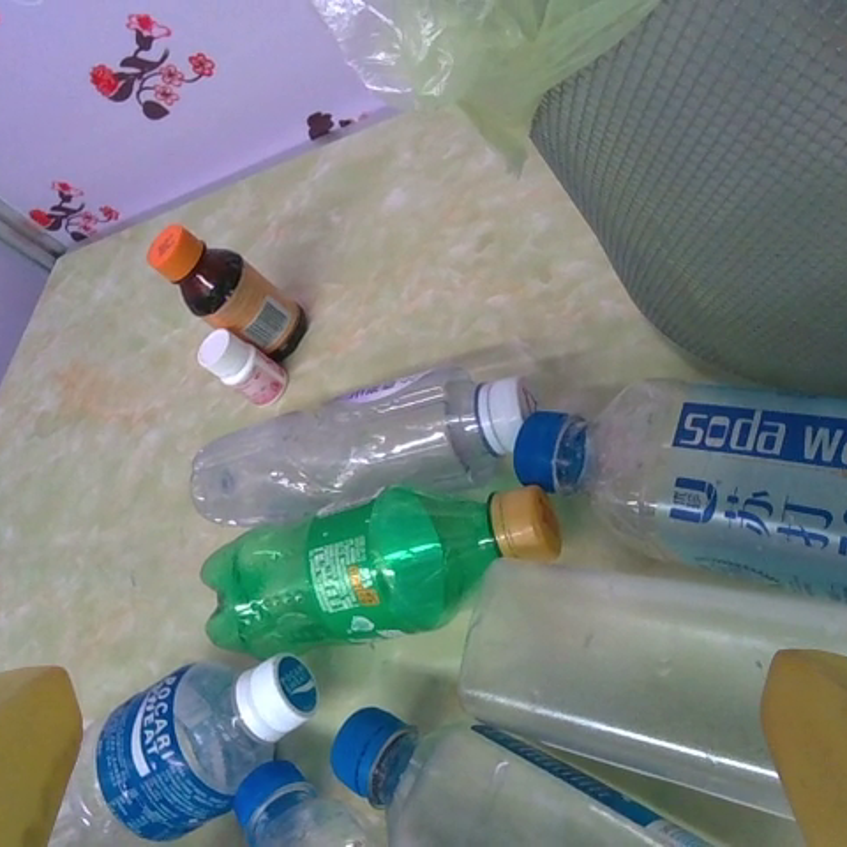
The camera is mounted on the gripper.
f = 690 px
To move the frosted bottle at column 650, row 680 toward the frame edge it is already nearest, should the wrist yaw left or right? Format: JSON
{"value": "left"}

Splitting the photo into two halves along a vertical line through the gripper, is the frosted bottle at column 650, row 680 missing from the right or left part? Format: JSON
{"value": "left"}

Imagine wiping the image blank with a sideways stroke beginning at the right border. Does the small brown orange-capped bottle at column 226, row 292 vanish ahead of the centre point? Format: JSON
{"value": "no"}

Suppose a radar at the camera lens pinged once. Would the echo off the small brown orange-capped bottle at column 226, row 292 arrive before the echo off the frosted bottle at column 650, row 680? Format: JSON
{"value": "no"}

Looking at a see-through print of this image from the printed side, is the small brown orange-capped bottle at column 226, row 292 to the right or left of the blue-labelled bottle at column 464, row 784? Format: JSON
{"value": "left"}

Suppose the picture is drawn on a screen starting at its top row. Which shows up first, the small brown orange-capped bottle at column 226, row 292 or the blue-labelled bottle at column 464, row 784? Format: JSON
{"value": "the small brown orange-capped bottle"}

